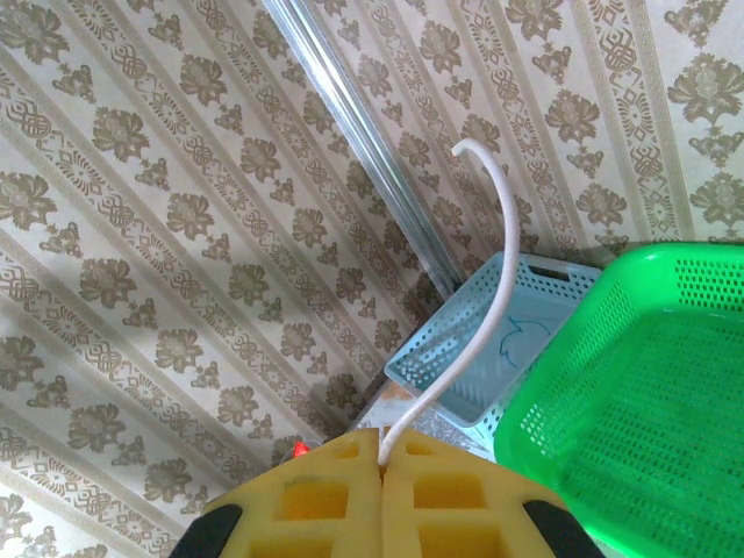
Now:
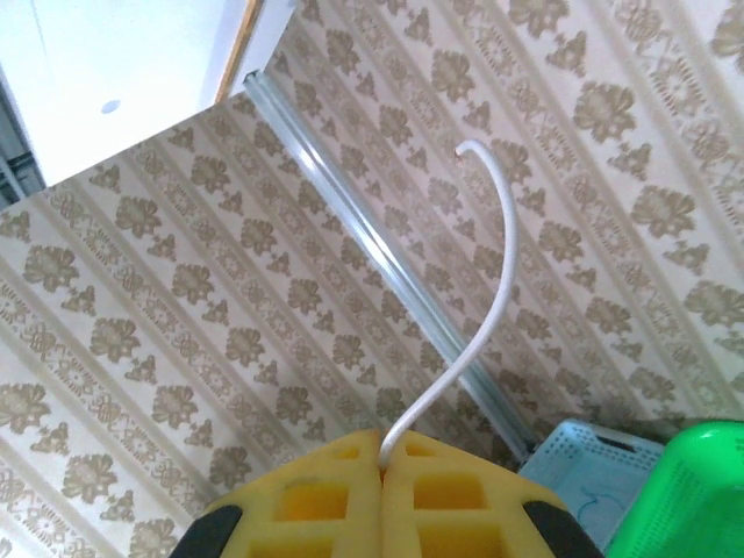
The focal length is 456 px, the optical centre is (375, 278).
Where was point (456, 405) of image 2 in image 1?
[384, 237]
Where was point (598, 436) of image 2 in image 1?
[530, 266]
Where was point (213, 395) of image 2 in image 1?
[78, 194]
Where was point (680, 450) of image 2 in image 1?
[616, 275]
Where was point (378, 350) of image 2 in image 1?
[297, 164]
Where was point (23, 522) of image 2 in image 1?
out of view
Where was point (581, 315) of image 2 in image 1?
[540, 118]
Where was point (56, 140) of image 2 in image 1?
out of view
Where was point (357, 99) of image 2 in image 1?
out of view
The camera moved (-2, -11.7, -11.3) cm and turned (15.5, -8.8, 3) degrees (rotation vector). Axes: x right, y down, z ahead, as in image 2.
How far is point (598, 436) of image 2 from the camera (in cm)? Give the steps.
Same point in image 1: (530, 266)
Lens distortion: small
Without the rotation = (530, 266) rotated by (-15.5, 8.8, -3) degrees = (622, 384)
Shift in y = 384 - 436 = -52 px
Pixels from centre = 384 - 278 = 106 px
Depth = (focal length * move down - pixels from centre * move ahead) / shift = (456 * (-11.7) - 106 * (-11.3)) / (-52) = (-5335.2 - (-1197.8)) / (-52) = -4137.4 / (-52) = 79.6 cm
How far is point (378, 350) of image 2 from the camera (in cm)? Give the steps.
Same point in image 1: (297, 164)
Lens distortion: small
Without the rotation = (297, 164) rotated by (-15.5, 8.8, -3) degrees = (367, 293)
Shift in y = 293 - 350 = -57 px
Pixels from centre = 293 - 278 = 15 px
Depth = (focal length * move down - pixels from centre * move ahead) / shift = (456 * (-11.7) - 15 * (-11.3)) / (-57) = (-5335.2 - (-169.5)) / (-57) = -5165.7 / (-57) = 90.6 cm
